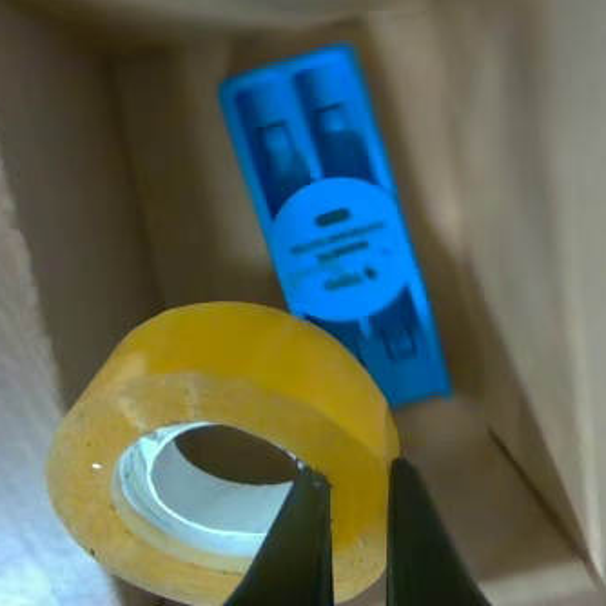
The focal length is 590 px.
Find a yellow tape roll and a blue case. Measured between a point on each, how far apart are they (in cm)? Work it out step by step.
Yellow tape roll: at (229, 363), depth ≈ 8.7 cm
Blue case: at (298, 109), depth ≈ 22.3 cm
Offset across the image ≈ 7.6 cm
Depth offset = 22.3 − 8.7 = 13.6 cm
Distance = √(offset across the image² + depth offset²) = √(7.6² + 13.6²) = 15.6 cm
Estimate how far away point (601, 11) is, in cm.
16.3
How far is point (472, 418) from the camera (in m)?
0.267
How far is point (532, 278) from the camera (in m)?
0.183
